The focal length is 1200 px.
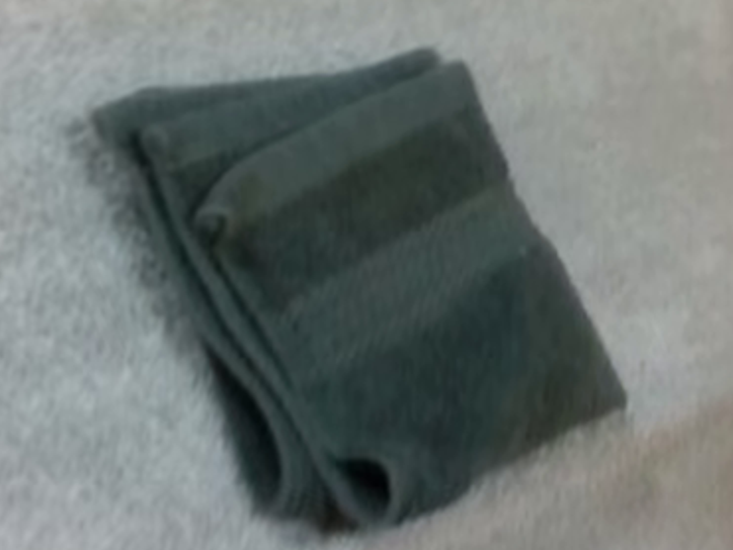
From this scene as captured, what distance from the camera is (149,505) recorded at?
30.7 cm

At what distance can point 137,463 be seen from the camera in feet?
1.017

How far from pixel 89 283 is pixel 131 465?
4.9 centimetres

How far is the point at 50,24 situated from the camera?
1.139 ft

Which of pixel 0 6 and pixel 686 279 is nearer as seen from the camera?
pixel 0 6

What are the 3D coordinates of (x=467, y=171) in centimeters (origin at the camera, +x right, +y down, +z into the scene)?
(3.4, -3.5, 40.7)

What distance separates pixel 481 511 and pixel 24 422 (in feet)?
0.457

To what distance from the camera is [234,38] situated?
15.06 inches

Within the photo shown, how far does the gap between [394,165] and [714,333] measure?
16.0 cm

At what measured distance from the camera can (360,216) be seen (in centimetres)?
37.5

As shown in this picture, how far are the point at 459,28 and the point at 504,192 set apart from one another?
71 mm

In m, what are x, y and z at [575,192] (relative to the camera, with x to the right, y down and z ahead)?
(0.078, -0.031, 0.449)

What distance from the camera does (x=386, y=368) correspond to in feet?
1.174

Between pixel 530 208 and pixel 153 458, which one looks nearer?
pixel 153 458

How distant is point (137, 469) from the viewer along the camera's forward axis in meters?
0.309

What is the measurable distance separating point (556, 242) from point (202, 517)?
179 mm

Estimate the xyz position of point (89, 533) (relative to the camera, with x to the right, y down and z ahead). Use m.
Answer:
(-0.066, 0.062, 0.297)

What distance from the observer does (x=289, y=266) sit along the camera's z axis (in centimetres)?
35.4

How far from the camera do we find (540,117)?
0.454 meters

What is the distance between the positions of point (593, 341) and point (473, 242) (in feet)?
0.182
